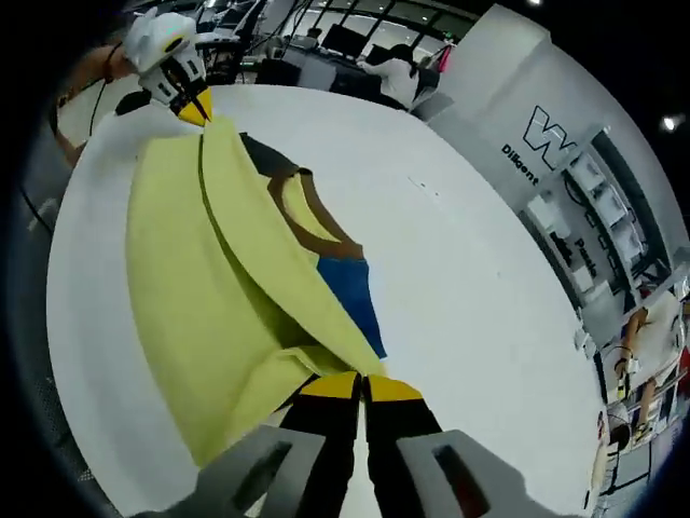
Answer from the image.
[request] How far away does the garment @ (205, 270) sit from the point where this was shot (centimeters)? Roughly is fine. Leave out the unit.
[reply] 15
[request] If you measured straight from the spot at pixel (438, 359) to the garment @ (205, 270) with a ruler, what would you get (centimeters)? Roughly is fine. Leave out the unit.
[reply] 23
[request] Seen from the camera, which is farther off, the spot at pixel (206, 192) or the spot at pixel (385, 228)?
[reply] spot at pixel (385, 228)
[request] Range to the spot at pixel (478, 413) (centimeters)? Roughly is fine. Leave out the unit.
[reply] 19
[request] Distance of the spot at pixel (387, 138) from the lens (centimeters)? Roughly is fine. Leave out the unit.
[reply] 48
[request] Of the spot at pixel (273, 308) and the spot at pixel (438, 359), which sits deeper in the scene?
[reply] spot at pixel (438, 359)
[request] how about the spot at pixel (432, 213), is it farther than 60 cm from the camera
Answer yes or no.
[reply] no
